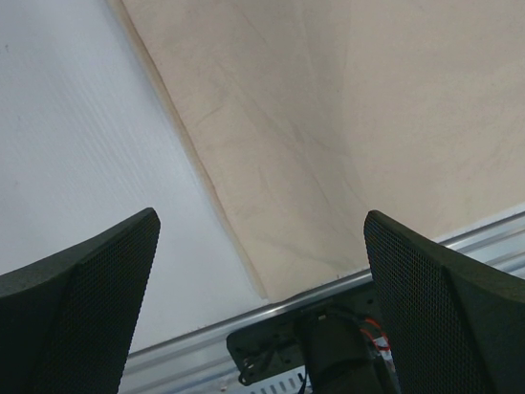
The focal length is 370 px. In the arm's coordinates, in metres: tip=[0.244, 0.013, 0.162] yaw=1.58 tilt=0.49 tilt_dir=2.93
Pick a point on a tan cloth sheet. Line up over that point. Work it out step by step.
Tan cloth sheet: at (349, 74)
Spot straight below the gripper: (239, 120)
Gap right in the image ≈ 0.084 m
Gap up in the image ≈ 0.035 m
Image right, in the arm's axes = (cos(yaw), sin(yaw)) = (cos(1.58), sin(1.58)) = (-0.009, 1.000)
Image up, in the arm's axes = (-sin(yaw), cos(yaw)) = (-1.000, -0.009)
Move = gap right * image right + gap up * image up = 0.084 * (-0.009, 1.000) + 0.035 * (-1.000, -0.009) = (-0.036, 0.084) m
Goal = tip + move = (0.244, 0.013) + (-0.036, 0.084) = (0.208, 0.097) m
Distance to move = sqrt((-0.036)^2 + 0.084^2) = 0.091 m
Already lined up (within 0.02 m)? 0.091 >= 0.02, so no
